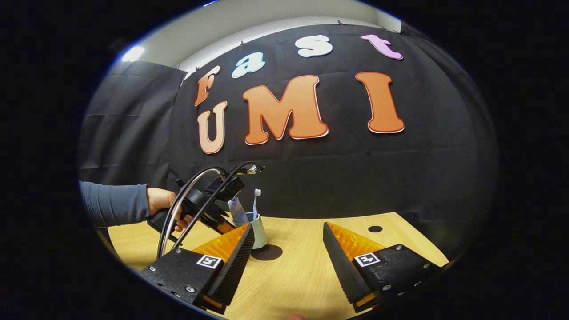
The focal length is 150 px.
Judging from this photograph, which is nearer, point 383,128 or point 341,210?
point 383,128

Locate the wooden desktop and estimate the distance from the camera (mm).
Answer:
[302, 271], 233 mm

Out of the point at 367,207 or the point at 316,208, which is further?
the point at 316,208

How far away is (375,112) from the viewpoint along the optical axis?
0.393m

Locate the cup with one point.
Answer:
(258,229)

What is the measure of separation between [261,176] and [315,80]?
515 millimetres

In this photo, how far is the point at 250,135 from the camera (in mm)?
607

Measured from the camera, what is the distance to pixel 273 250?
13.39 inches

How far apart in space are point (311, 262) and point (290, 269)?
56 mm

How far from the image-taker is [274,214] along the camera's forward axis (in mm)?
620

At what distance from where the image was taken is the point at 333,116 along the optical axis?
1.507ft

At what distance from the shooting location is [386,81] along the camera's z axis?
1.137ft

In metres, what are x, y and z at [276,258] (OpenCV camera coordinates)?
(-0.024, 0.283, 0.296)

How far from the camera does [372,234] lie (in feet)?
1.095

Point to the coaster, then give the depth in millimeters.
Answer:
(266,252), 329 millimeters

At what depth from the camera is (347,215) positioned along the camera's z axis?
0.500 meters

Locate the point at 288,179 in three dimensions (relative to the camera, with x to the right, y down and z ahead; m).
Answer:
(0.010, 0.073, 0.571)

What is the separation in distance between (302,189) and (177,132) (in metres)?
1.000

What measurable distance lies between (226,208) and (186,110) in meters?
0.844

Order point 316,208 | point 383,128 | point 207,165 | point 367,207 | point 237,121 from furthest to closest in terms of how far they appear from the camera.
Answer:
point 207,165 → point 237,121 → point 316,208 → point 367,207 → point 383,128

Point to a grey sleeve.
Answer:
(113, 204)
